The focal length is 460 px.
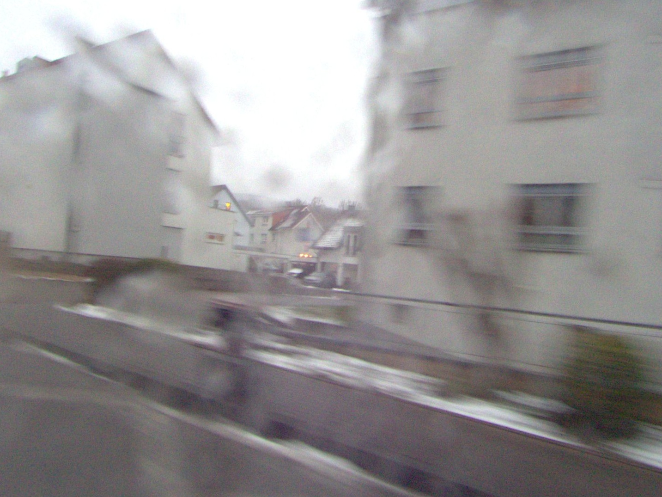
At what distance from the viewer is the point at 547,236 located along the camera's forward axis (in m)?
9.83

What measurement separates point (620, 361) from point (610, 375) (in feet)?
0.69

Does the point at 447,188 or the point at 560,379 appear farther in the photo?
the point at 447,188

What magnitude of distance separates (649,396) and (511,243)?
76.9 inches

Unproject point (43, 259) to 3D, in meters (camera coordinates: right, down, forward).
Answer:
(-11.51, 0.43, 18.00)

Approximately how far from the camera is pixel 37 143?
59.1 ft

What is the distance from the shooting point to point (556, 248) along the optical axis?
9715mm

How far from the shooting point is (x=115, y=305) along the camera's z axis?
8.60m

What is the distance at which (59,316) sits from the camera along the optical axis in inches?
289

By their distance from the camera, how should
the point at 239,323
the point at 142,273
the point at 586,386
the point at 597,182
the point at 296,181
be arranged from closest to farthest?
the point at 239,323 → the point at 586,386 → the point at 142,273 → the point at 597,182 → the point at 296,181

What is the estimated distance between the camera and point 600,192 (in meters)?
9.34

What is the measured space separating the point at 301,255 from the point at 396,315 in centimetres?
536

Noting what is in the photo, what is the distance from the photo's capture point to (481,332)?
5.36 meters

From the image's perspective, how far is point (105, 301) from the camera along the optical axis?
8.57m

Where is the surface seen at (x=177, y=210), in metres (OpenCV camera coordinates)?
(-7.79, -1.86, 23.08)

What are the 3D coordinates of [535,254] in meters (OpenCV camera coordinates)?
(4.35, 0.12, 9.80)

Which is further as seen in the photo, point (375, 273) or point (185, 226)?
point (185, 226)

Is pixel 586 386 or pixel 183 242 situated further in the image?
pixel 183 242

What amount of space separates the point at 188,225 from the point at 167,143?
426cm

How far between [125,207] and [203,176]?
5.38m

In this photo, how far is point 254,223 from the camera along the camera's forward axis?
75.5 m

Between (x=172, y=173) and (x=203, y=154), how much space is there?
2.15m

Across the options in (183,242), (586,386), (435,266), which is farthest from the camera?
(183,242)
